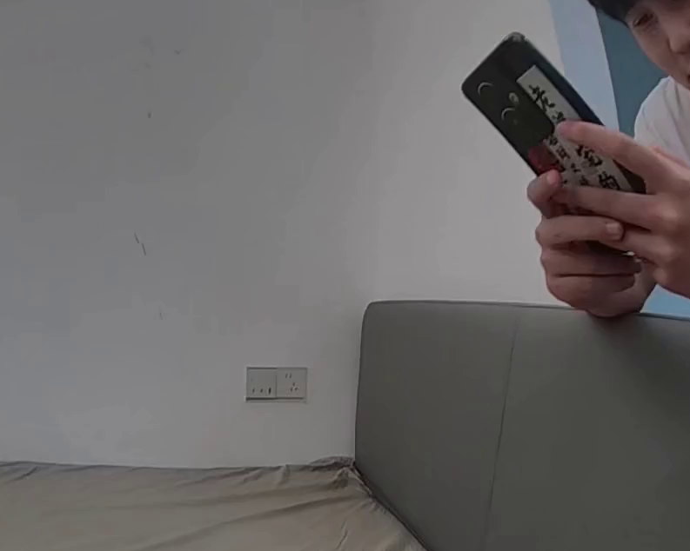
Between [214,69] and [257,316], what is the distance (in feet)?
2.498

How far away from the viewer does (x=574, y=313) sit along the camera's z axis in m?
0.625

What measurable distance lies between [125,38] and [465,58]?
3.195 feet

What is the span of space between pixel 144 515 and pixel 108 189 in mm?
906

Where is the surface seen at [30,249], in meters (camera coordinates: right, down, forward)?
(-0.866, -0.119, 1.216)

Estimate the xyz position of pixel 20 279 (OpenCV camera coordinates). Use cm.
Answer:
(-90.0, -3.6, 120.0)

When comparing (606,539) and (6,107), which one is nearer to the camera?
(606,539)

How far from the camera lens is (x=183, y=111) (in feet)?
4.515

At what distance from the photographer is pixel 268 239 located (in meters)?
1.417

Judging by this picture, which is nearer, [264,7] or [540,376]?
[540,376]

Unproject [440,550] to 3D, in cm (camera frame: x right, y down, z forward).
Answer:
(20.9, 49.4, 83.6)

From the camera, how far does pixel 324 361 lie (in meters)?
1.436

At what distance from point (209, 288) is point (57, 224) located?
477 mm

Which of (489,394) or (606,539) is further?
(489,394)

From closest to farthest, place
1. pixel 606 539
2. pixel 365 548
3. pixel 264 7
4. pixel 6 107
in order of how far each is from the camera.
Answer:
pixel 606 539
pixel 365 548
pixel 6 107
pixel 264 7

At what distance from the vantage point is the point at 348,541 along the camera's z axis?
0.927 m

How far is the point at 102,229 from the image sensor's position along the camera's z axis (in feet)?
4.207

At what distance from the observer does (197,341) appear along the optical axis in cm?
133.7

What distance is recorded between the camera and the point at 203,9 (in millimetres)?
1422

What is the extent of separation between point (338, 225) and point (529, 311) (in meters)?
0.827

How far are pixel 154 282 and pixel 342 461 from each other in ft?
2.511

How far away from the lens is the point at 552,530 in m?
0.572

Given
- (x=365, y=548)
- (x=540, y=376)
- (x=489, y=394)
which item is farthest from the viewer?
(x=365, y=548)
